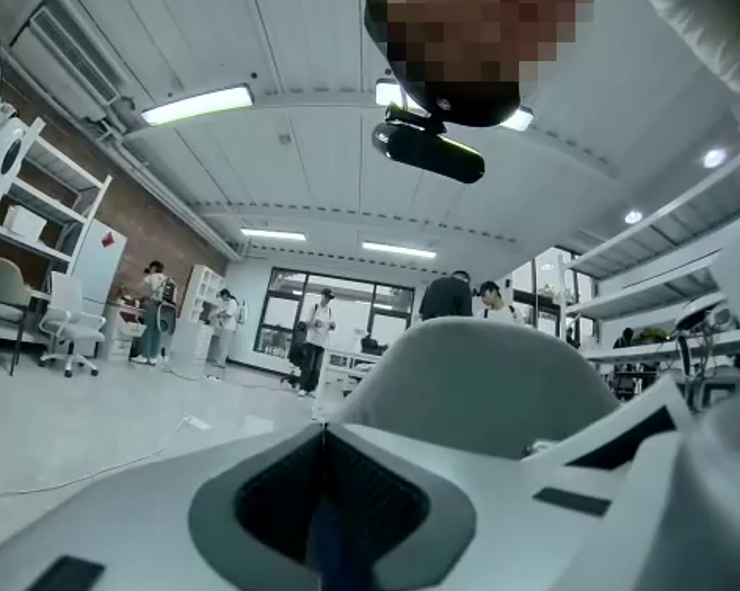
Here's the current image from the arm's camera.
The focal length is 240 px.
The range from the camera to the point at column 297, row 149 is 247.2 cm.
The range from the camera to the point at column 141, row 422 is 97.3 cm.
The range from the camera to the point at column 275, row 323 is 493.2 cm.
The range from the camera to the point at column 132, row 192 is 223.1 cm.
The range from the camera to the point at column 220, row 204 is 358.3 cm.
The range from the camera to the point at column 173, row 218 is 317.6 cm.
